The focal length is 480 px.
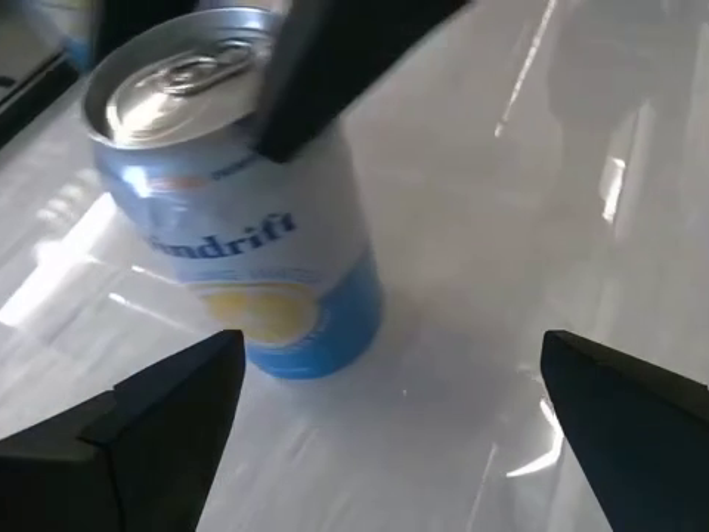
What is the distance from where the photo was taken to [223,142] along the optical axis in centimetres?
10.2

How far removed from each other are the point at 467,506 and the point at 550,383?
0.261 ft

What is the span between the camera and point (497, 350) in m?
0.189

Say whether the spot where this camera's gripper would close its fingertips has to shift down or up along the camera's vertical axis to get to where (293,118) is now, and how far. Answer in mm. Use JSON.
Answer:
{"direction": "up", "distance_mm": 50}

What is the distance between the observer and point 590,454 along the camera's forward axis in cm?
8.8

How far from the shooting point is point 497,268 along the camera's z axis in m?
0.211

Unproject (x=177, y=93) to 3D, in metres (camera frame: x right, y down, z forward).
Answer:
(-0.042, -0.041, 0.113)

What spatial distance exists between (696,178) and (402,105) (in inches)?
6.10

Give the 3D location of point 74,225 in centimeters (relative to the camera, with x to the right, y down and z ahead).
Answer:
(-16.3, -2.4, 27.7)

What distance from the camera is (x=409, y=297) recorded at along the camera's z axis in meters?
0.210

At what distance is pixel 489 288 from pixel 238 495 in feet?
0.426

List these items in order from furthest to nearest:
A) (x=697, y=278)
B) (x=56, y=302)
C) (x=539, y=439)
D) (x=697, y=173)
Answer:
(x=56, y=302) → (x=697, y=173) → (x=697, y=278) → (x=539, y=439)

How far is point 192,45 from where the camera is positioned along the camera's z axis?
0.411 feet

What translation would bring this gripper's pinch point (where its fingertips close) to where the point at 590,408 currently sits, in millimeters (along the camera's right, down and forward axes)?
(33, 6, -22)

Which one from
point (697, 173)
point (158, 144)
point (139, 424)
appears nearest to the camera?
point (139, 424)

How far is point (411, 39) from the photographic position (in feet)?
0.320

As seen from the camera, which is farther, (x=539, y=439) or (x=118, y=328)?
(x=118, y=328)

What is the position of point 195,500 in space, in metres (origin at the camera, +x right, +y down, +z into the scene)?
(-0.028, 0.041, 0.083)

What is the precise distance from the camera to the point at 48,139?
330 mm

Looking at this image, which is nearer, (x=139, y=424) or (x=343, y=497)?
(x=139, y=424)

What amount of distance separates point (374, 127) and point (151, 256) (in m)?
0.142

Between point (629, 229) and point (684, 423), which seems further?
point (629, 229)

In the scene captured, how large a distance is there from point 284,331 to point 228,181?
0.066m

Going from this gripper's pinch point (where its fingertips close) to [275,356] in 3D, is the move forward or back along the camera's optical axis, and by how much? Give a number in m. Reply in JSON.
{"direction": "forward", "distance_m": 0.066}

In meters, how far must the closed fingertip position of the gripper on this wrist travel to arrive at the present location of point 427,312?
0.098

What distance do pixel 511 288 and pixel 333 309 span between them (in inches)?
3.36

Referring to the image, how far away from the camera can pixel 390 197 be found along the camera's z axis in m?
0.246
